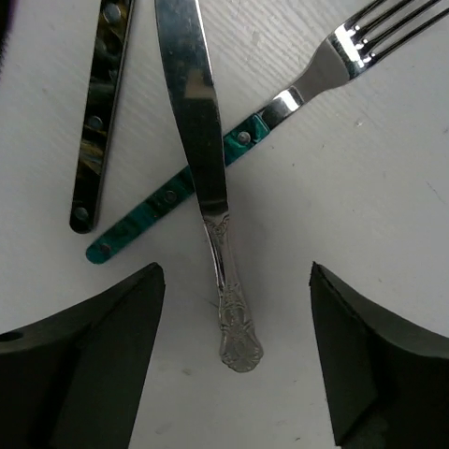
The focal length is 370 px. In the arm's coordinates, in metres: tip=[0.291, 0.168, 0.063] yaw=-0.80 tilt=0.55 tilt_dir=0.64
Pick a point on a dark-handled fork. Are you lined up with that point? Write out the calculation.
Dark-handled fork: pixel (362, 41)
Where the gripper would land: (232, 229)
Offset right in the picture ≈ 0.061 m
Offset up in the picture ≈ 0.093 m
Picture right, in the arm's axes = (cos(yaw), sin(yaw)) = (cos(-0.80), sin(-0.80)) = (0.697, -0.717)
Picture up, in the arm's axes = (-sin(yaw), cos(yaw)) = (0.717, 0.697)
Move = offset right * picture right + offset up * picture up = 0.061 * (0.697, -0.717) + 0.093 * (0.717, 0.697) = (0.109, 0.021) m
New position = tip + move = (0.291, 0.168) + (0.109, 0.021) = (0.400, 0.189) m
Length of the move = sqrt(0.109^2 + 0.021^2) = 0.111 m
Lined up (within 0.02 m)? 0.111 >= 0.02, so no
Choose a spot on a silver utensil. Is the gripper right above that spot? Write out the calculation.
Silver utensil: pixel (186, 61)
Where the gripper would land: (232, 229)
Offset right in the picture ≈ -0.020 m
Offset up in the picture ≈ 0.082 m
Picture right, in the arm's axes = (cos(yaw), sin(yaw)) = (cos(-0.80), sin(-0.80)) = (0.697, -0.717)
Picture up, in the arm's axes = (-sin(yaw), cos(yaw)) = (0.717, 0.697)
Move = offset right * picture right + offset up * picture up = -0.020 * (0.697, -0.717) + 0.082 * (0.717, 0.697) = (0.045, 0.071) m
New position = tip + move = (0.291, 0.168) + (0.045, 0.071) = (0.336, 0.239) m
Length of the move = sqrt(0.045^2 + 0.071^2) = 0.084 m
Lined up (within 0.02 m)? 0.084 >= 0.02, so no
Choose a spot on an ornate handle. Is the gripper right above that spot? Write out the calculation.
Ornate handle: pixel (242, 353)
Where the gripper would land: (232, 229)
Offset right in the picture ≈ 0.005 m
Offset up in the picture ≈ -0.082 m
Picture right, in the arm's axes = (cos(yaw), sin(yaw)) = (cos(-0.80), sin(-0.80)) = (0.697, -0.717)
Picture up, in the arm's axes = (-sin(yaw), cos(yaw)) = (0.717, 0.697)
Move = offset right * picture right + offset up * picture up = 0.005 * (0.697, -0.717) + (-0.082) * (0.717, 0.697) = (-0.055, -0.061) m
New position = tip + move = (0.291, 0.168) + (-0.055, -0.061) = (0.236, 0.107) m
Length of the move = sqrt((-0.055)^2 + (-0.061)^2) = 0.082 m
Lined up (within 0.02 m)? 0.082 >= 0.02, so no
